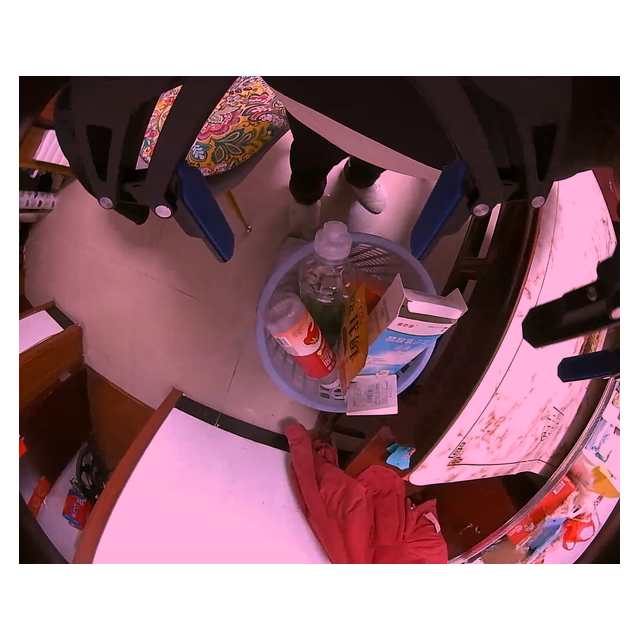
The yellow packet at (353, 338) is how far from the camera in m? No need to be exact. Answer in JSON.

{"estimate_m": 0.25}

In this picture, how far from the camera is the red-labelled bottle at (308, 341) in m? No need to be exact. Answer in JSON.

{"estimate_m": 0.27}

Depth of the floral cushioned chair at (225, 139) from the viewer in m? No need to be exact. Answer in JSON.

{"estimate_m": 0.36}

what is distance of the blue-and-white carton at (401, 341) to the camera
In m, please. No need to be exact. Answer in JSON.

{"estimate_m": 0.25}

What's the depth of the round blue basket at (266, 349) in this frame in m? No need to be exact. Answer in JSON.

{"estimate_m": 0.30}

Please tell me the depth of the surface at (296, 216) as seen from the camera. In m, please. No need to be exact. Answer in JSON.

{"estimate_m": 0.83}

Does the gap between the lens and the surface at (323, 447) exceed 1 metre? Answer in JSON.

{"estimate": false}

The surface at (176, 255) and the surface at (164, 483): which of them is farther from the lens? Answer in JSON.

{"estimate": "surface at (176, 255)"}

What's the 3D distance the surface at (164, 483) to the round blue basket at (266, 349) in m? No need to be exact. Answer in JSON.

{"estimate_m": 0.78}

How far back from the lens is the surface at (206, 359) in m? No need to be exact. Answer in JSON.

{"estimate_m": 0.99}

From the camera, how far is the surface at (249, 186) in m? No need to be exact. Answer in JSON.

{"estimate_m": 0.81}

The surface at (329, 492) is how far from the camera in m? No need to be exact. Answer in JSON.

{"estimate_m": 0.61}

